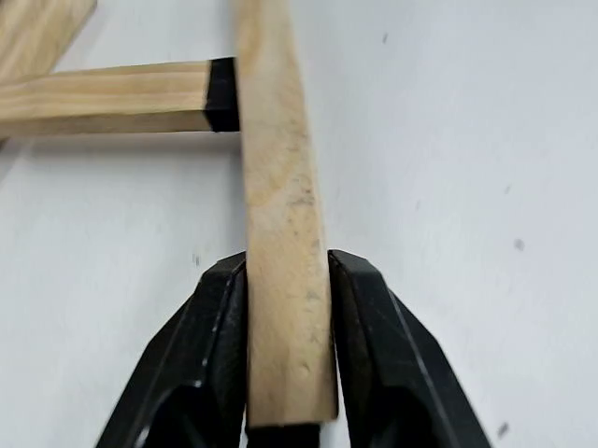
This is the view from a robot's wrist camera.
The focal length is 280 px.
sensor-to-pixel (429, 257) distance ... 4.2 inches.
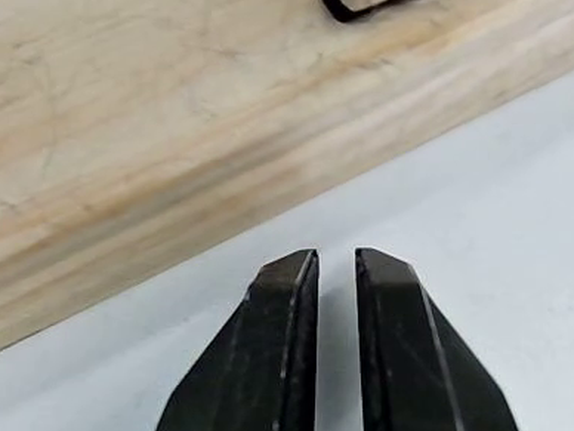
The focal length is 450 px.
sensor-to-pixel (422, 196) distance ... 4.3 inches.
